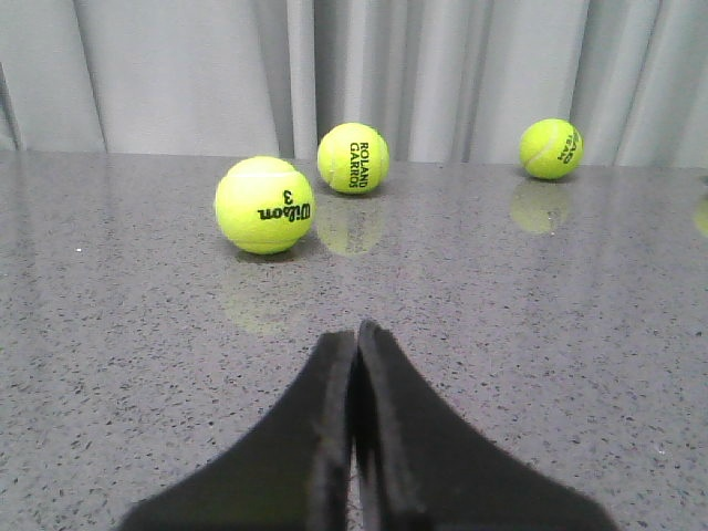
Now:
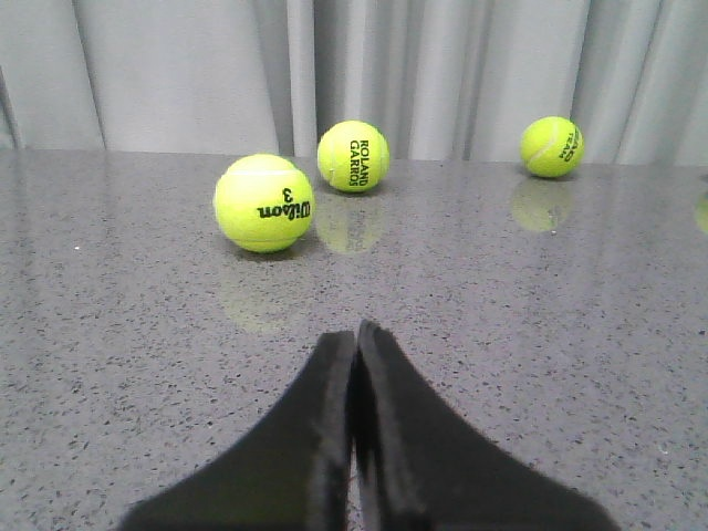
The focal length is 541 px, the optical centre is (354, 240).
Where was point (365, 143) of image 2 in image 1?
[365, 145]
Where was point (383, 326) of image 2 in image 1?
[383, 327]
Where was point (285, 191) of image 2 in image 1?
[286, 193]
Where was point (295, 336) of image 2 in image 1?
[296, 337]
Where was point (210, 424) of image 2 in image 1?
[211, 424]
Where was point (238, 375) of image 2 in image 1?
[239, 376]
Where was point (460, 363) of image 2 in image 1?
[459, 364]
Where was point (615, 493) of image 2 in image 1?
[612, 493]
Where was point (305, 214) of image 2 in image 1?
[306, 215]
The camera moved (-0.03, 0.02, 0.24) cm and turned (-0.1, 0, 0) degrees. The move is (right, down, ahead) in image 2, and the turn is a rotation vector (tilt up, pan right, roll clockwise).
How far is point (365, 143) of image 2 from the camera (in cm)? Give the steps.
Same point in image 1: (365, 145)
Lens distortion: small
Corrected for the turn = (365, 145) rotated by (0.1, 0, 0) degrees = (365, 144)
Disparity in y = 144 − 143 = 1 px, too small to triangulate
Depth by eye ≈ 49.3 cm
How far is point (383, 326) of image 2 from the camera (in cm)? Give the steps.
Same point in image 1: (383, 327)
Lens distortion: small
Corrected for the turn = (383, 327) rotated by (0.1, 0, 0) degrees = (383, 326)
Disparity in x = 383 − 383 = 0 px, too small to triangulate
Depth by eye ≈ 29.9 cm
